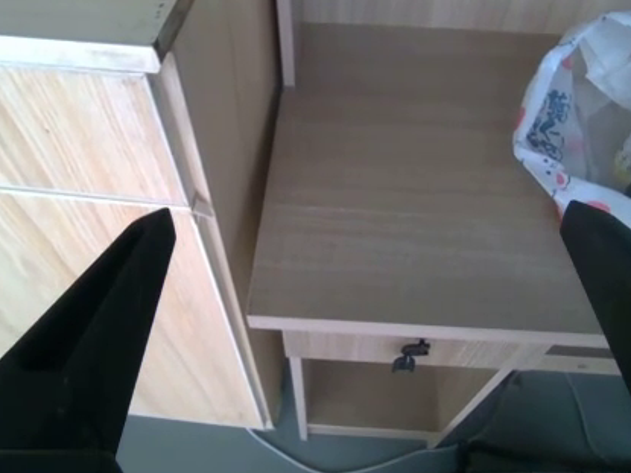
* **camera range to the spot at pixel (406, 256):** 518mm
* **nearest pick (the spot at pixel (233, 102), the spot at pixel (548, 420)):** the spot at pixel (233, 102)
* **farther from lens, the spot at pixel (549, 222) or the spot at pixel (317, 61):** the spot at pixel (317, 61)
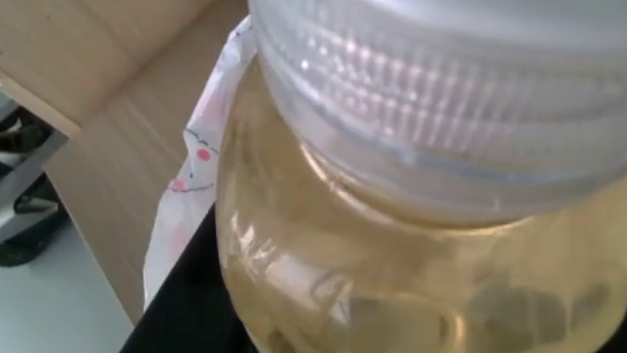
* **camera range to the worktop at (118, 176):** 514mm
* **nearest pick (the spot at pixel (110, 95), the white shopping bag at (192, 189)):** the white shopping bag at (192, 189)
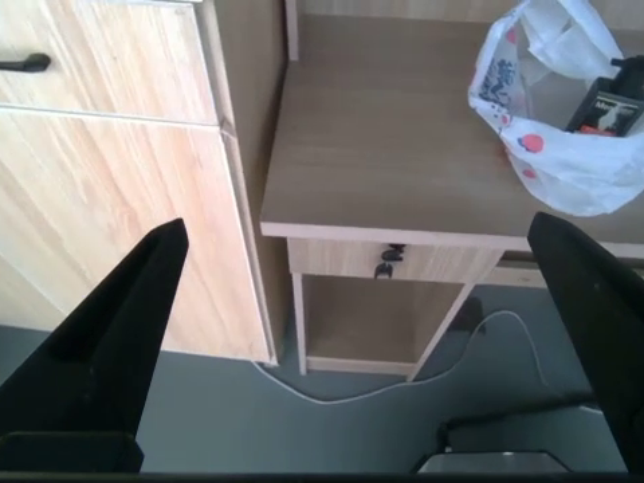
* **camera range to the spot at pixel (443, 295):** 857mm
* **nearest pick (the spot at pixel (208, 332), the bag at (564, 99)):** the bag at (564, 99)
